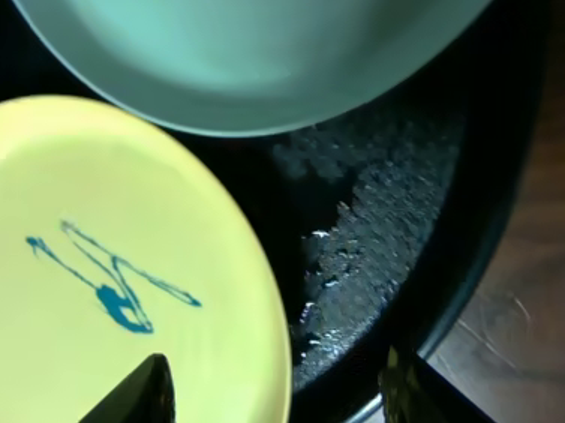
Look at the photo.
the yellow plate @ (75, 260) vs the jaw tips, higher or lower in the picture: Higher
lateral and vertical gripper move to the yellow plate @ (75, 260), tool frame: Left by 76 mm and down by 27 mm
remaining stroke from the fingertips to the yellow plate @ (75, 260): 96 mm
